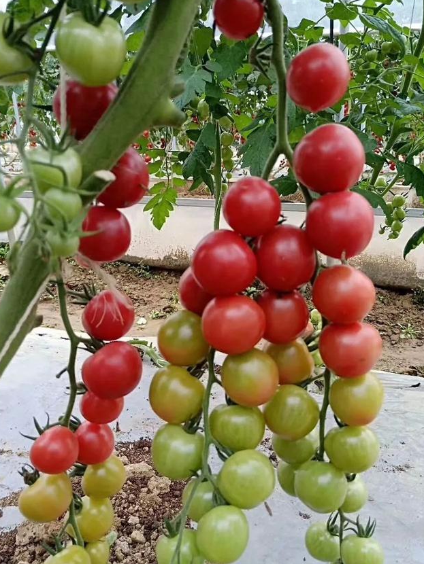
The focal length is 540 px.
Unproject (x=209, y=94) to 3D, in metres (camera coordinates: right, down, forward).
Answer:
(0.00, -0.30, 0.86)

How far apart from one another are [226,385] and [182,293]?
3.3 inches

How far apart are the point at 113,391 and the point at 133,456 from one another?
0.82m

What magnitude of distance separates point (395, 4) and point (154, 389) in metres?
2.80

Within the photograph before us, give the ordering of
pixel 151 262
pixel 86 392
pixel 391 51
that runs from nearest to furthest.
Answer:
pixel 86 392, pixel 391 51, pixel 151 262

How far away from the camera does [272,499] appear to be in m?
1.06

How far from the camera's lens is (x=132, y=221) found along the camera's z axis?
149 inches

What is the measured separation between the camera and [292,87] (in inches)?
14.4

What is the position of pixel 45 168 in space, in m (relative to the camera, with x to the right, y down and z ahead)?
(-0.07, -0.05, 0.24)

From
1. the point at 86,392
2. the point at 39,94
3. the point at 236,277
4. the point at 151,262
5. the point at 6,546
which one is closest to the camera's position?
the point at 236,277

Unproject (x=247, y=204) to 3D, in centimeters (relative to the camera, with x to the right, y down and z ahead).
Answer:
(2, -5, 36)

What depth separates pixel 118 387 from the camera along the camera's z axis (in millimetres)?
401

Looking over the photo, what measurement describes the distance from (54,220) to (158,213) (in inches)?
45.2

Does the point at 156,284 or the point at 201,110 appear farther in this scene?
the point at 156,284

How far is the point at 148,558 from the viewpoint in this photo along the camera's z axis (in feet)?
2.86

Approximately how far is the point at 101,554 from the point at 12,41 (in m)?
0.46

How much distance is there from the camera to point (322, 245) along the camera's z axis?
36cm

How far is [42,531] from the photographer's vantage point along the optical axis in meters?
0.92

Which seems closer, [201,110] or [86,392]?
[86,392]

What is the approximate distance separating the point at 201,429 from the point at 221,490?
8cm

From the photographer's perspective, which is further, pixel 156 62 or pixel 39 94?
pixel 39 94

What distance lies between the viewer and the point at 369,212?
362 millimetres

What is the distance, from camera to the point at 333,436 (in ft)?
1.43
